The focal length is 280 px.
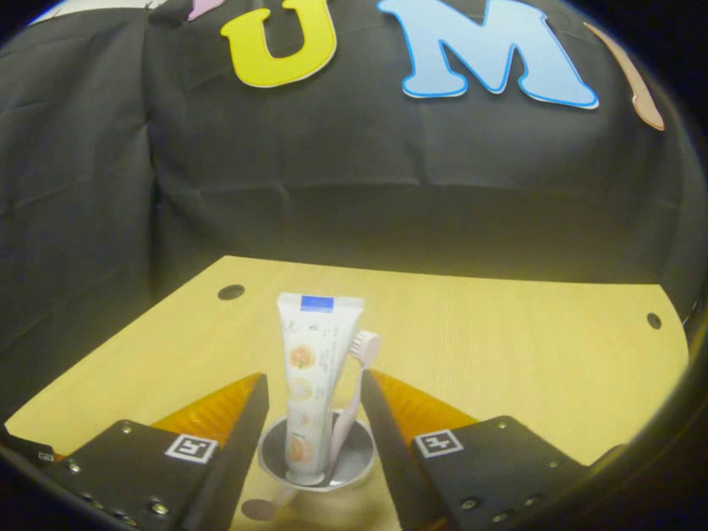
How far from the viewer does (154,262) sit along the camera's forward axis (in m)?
0.789

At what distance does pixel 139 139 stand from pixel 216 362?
0.923m

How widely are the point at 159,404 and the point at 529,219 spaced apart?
2.045ft

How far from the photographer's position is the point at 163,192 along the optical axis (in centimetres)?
74.0

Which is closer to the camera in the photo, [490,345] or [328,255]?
[490,345]

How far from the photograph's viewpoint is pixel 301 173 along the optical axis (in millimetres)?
550

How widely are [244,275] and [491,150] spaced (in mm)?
538

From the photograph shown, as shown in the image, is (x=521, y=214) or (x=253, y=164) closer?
(x=521, y=214)

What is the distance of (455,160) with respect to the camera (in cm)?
42.0

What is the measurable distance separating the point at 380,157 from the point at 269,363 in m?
0.434

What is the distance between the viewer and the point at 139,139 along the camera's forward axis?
62.7 cm

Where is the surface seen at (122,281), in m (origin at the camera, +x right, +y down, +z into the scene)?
(-0.781, 0.069, 0.677)

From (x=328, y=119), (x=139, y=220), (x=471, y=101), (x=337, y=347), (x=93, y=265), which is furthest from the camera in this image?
(x=139, y=220)

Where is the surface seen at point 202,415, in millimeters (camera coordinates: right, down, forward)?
(-61, 74, 85)

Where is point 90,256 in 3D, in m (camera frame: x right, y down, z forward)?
(-0.830, -0.025, 0.558)

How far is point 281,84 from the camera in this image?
0.467 m

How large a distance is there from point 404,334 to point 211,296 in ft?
1.105

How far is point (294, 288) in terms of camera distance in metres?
0.473

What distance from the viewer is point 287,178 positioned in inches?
22.36

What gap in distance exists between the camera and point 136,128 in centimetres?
60.2

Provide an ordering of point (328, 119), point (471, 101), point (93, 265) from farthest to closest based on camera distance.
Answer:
point (93, 265), point (328, 119), point (471, 101)

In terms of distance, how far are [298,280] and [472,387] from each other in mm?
365

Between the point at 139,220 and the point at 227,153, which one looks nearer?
the point at 227,153
